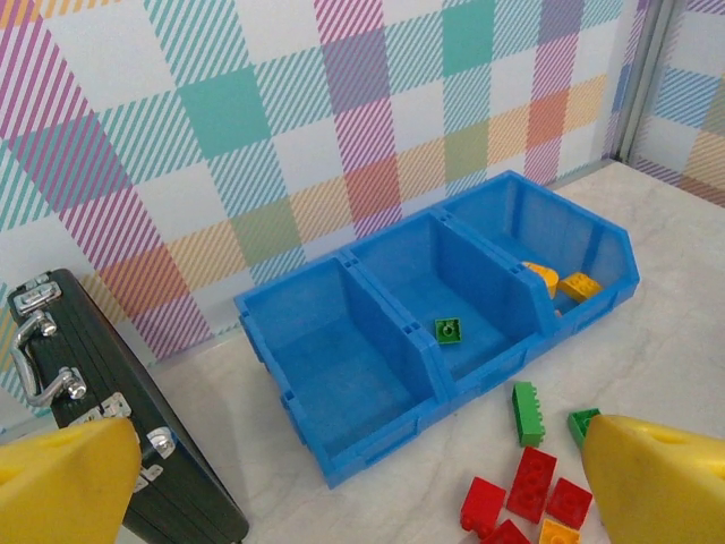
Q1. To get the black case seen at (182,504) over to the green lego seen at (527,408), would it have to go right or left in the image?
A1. right

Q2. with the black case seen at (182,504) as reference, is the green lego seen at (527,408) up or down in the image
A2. up

